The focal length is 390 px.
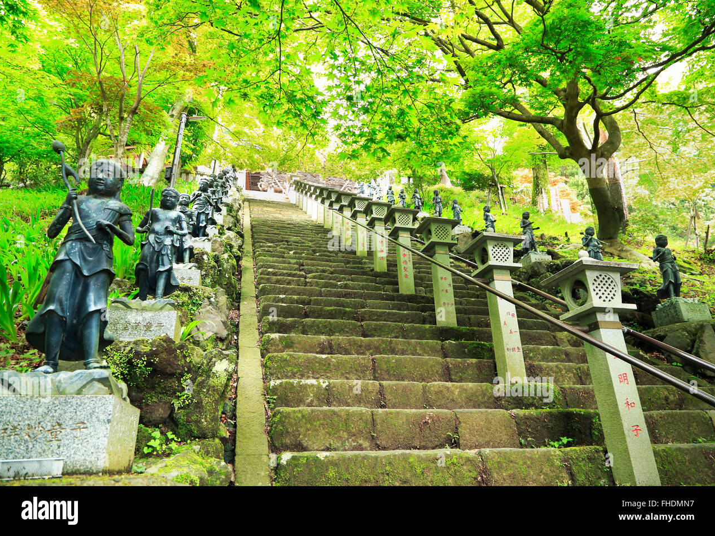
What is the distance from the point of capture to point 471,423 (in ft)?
11.9

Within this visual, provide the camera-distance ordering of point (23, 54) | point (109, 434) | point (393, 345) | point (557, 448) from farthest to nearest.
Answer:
point (23, 54)
point (393, 345)
point (557, 448)
point (109, 434)

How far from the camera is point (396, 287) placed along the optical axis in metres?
7.36

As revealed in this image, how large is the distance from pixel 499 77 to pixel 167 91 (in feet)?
28.0

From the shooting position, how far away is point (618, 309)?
358 cm

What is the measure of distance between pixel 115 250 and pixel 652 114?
14680 millimetres

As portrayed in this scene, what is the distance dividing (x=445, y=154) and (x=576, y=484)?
16.6 feet

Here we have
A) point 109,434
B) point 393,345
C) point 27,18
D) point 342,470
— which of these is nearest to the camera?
point 109,434

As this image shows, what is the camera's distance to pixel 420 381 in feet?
14.3

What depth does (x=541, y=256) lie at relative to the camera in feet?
29.9

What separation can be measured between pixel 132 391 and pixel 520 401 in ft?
12.0

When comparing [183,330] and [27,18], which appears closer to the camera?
[183,330]

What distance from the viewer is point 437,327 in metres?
5.45

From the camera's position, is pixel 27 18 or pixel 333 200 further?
pixel 333 200

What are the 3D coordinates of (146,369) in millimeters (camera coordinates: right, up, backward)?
(-1514, -731, -2823)

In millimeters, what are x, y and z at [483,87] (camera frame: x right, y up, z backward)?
(2535, 3651, -7937)

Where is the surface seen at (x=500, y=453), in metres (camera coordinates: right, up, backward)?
(1.16, -1.51, -3.20)

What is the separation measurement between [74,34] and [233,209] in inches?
197

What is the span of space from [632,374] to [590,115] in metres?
14.0

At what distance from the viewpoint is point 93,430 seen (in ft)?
6.61

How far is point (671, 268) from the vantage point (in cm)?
654

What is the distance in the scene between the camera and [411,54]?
5.95 m

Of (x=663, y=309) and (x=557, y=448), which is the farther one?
(x=663, y=309)
